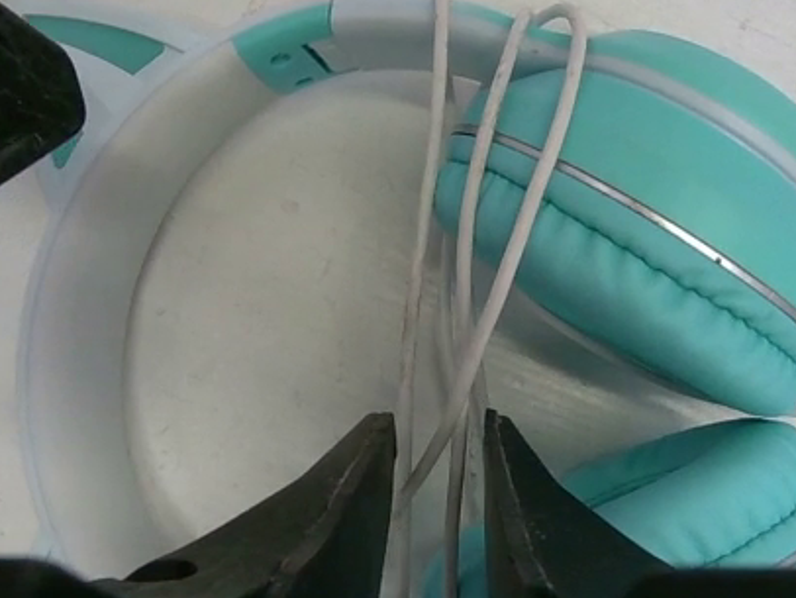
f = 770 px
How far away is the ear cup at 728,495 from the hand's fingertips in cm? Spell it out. Five centimetres.
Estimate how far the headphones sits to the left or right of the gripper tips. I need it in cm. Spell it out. Three centimetres right.
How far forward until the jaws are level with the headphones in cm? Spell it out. Two centimetres.
